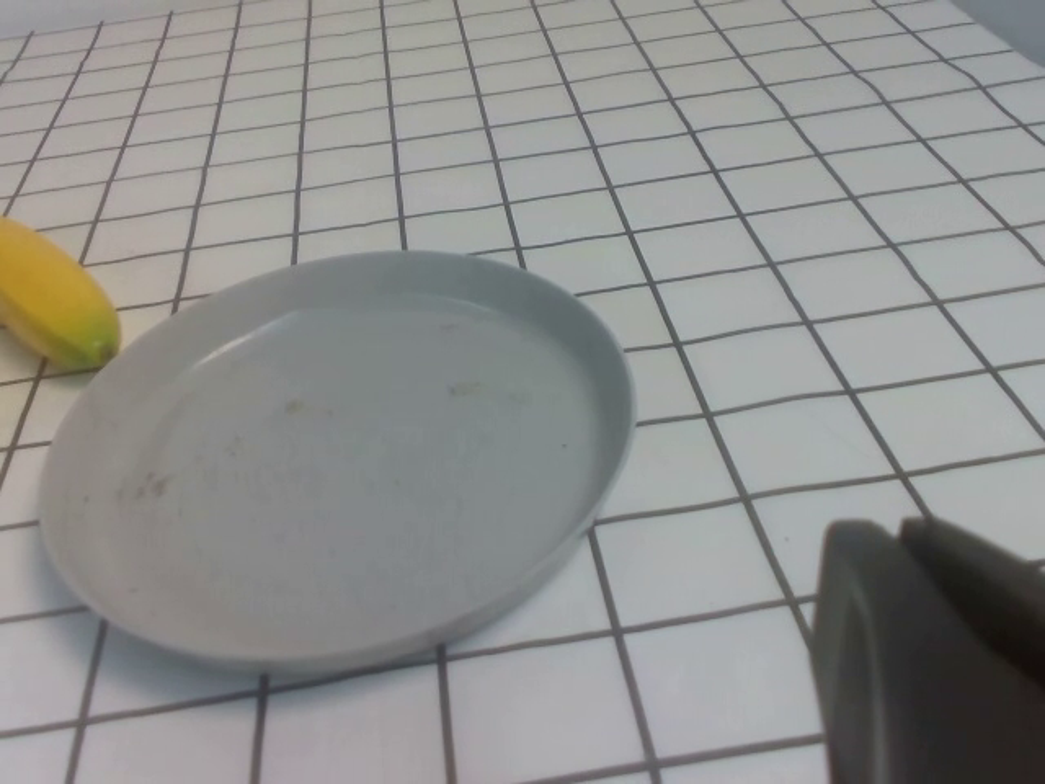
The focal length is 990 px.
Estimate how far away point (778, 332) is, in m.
0.374
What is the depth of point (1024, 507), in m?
0.300
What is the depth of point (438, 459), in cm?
33.3
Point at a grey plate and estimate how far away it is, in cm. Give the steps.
Pixel: (343, 449)
Edge pixels: (41, 530), (632, 398)
Size in pixels = sqrt((632 - 41)^2 + (530 - 398)^2) = 606 px
Actual size ≈ 19.0 cm
Depth = focal length * actual size / size in pixels = 990 * 19.0 / 606 = 31.0 cm
